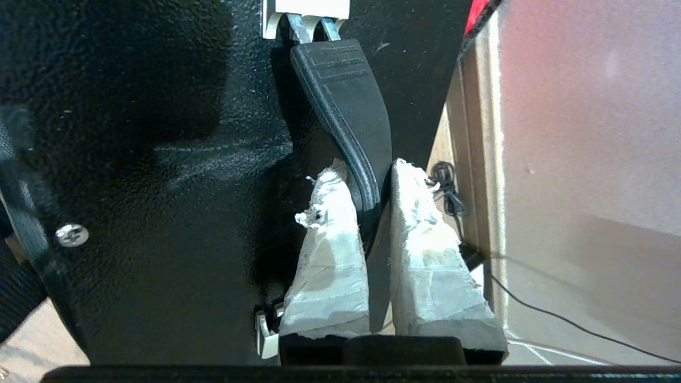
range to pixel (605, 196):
0.36 m
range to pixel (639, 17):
0.26 m
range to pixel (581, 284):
0.45 m
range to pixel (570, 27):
0.30 m
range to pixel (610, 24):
0.28 m
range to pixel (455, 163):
0.51 m
